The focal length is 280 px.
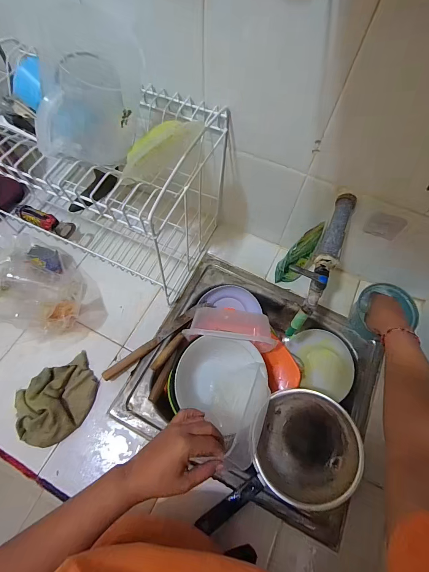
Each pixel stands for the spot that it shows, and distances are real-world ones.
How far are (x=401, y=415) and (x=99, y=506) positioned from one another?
0.381 metres

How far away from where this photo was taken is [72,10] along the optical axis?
41.9 cm

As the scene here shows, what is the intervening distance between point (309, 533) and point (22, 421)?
0.521 m

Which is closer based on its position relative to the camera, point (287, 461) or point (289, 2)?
point (289, 2)

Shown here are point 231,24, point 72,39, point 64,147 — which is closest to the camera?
point 231,24

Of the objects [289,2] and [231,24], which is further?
[231,24]

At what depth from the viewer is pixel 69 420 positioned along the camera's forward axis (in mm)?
506

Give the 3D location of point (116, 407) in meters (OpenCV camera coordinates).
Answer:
(-0.186, 0.232, 0.535)

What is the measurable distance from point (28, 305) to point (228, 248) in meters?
0.454

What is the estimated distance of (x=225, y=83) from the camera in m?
0.422

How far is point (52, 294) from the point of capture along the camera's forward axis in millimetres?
595

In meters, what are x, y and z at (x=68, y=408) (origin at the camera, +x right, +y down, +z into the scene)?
(-0.265, 0.222, 0.511)

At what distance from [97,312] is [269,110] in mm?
511

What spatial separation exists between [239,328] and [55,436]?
40.1cm

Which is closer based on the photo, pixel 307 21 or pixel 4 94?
pixel 307 21

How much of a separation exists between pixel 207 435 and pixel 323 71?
1.650 feet

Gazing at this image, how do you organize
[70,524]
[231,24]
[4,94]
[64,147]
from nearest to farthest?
1. [70,524]
2. [231,24]
3. [64,147]
4. [4,94]

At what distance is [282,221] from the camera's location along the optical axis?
2.024 ft

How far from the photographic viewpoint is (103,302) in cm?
62.4

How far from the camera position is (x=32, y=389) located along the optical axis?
20.22 inches

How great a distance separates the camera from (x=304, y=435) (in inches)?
21.14

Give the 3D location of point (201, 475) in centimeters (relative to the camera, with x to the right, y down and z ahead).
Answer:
(-1.7, 24.8, 36.7)

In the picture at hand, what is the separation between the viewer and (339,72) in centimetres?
34.7
